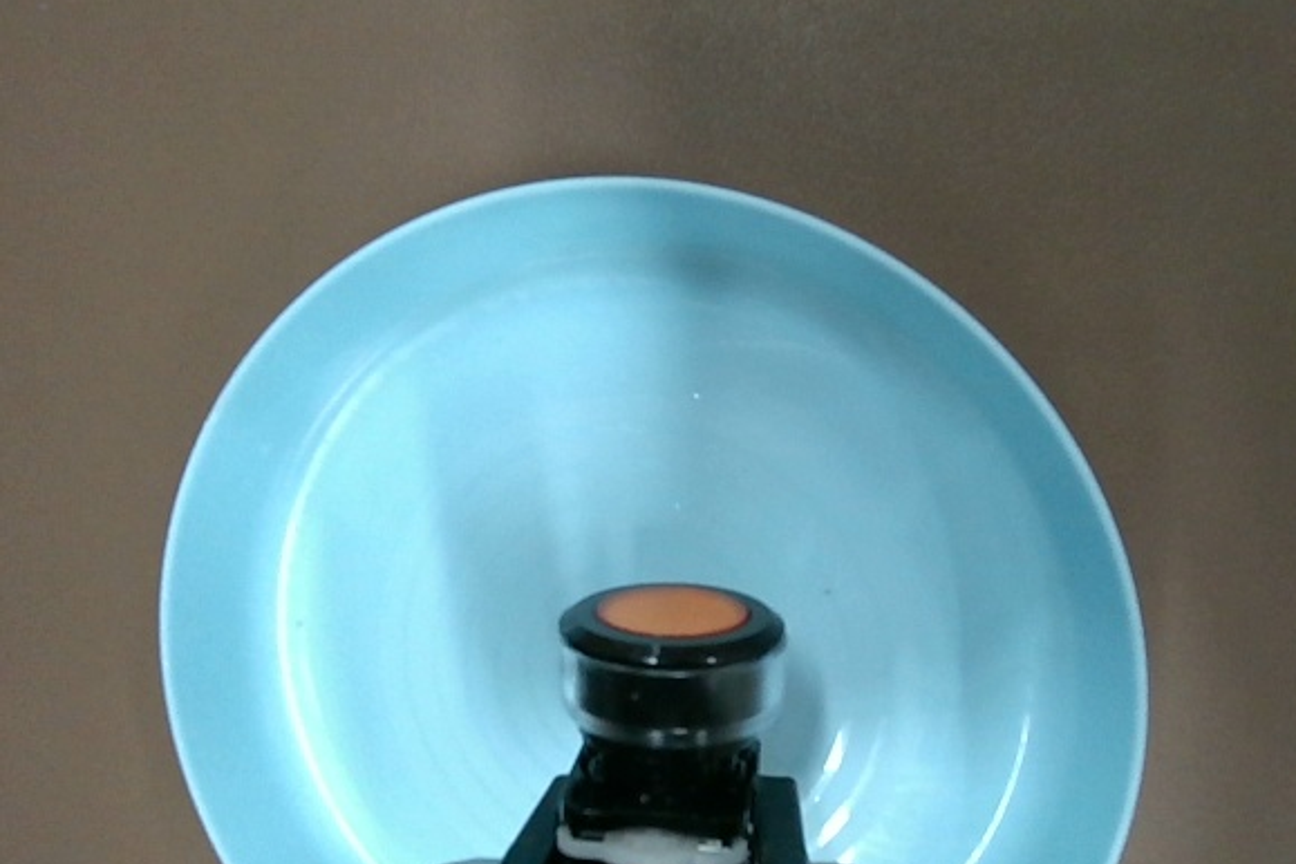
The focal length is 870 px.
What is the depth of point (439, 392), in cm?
16.8
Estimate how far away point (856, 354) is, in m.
0.153
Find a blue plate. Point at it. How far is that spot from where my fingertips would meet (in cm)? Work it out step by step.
Where the fingertips would meet: at (668, 856), depth ≈ 16.4 cm
Blue plate: at (565, 390), depth ≈ 16.5 cm
Forward = object depth - fingertip depth = 16.5 - 16.4 = 0.1 cm
Right of the fingertips ≈ -2.0 cm
Down from the fingertips ≈ -8.8 cm
Straight-line distance = sqrt(forward^2 + right^2 + down^2) = sqrt(0.1^2 + (-2.0)^2 + (-8.8)^2) = 9.0 cm
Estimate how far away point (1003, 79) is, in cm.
14.9
